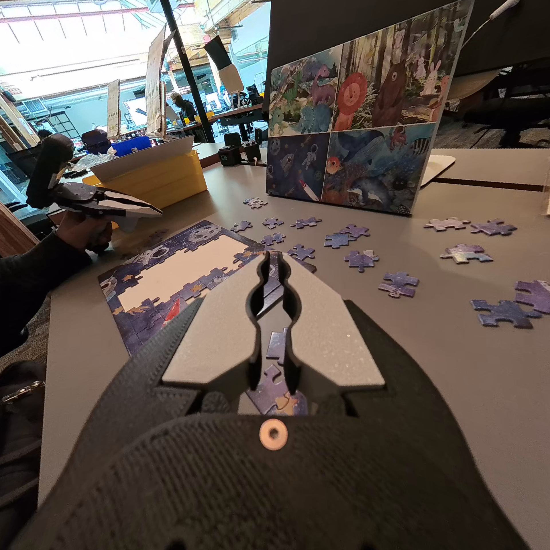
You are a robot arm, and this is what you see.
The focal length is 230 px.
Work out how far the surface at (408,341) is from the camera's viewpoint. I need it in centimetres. 18.6 cm.
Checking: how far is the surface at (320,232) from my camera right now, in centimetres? 34.7 cm.
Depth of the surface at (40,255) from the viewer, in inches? 15.4 in.
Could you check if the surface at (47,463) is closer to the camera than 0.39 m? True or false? True.
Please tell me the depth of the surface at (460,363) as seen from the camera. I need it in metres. 0.166 m.
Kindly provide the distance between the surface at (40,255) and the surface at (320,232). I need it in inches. 18.4 in.
